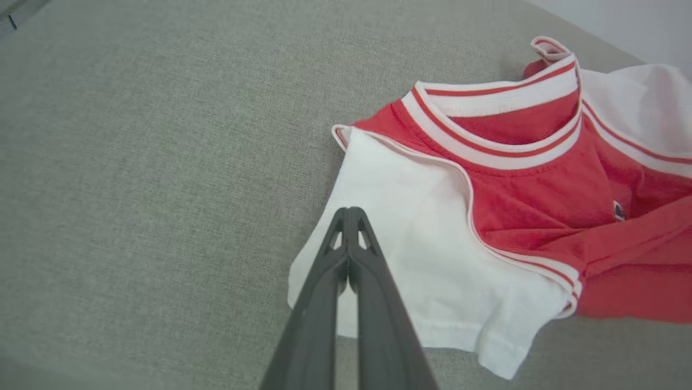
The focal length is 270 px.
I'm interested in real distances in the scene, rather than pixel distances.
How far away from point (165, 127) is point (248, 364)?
13.2 cm

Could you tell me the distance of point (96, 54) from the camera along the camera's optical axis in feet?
0.514

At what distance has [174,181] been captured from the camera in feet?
0.449

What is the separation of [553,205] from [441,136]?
76 mm

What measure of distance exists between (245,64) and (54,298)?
160mm

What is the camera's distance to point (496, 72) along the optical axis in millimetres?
207

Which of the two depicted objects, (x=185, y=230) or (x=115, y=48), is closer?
(x=185, y=230)

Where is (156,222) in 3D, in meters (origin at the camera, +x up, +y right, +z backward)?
(-0.019, -0.095, -0.131)

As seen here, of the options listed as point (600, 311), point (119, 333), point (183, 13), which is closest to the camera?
point (119, 333)

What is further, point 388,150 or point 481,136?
point 481,136

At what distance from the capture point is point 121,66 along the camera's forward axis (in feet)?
0.509

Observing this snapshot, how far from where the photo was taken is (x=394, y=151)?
0.479 feet

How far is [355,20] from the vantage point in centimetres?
19.9

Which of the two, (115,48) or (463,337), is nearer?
(463,337)

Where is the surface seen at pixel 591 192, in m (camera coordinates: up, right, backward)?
(-0.004, 0.146, -0.150)

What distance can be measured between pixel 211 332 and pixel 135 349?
0.120ft

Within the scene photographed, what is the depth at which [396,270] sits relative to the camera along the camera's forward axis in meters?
0.130

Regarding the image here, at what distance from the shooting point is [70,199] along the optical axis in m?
0.127

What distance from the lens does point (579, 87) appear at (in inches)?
6.33

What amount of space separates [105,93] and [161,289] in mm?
117

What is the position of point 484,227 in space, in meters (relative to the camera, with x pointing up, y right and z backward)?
(-0.024, 0.078, -0.146)

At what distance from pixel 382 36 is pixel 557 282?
0.191 metres

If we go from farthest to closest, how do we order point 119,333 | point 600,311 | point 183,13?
1. point 183,13
2. point 600,311
3. point 119,333
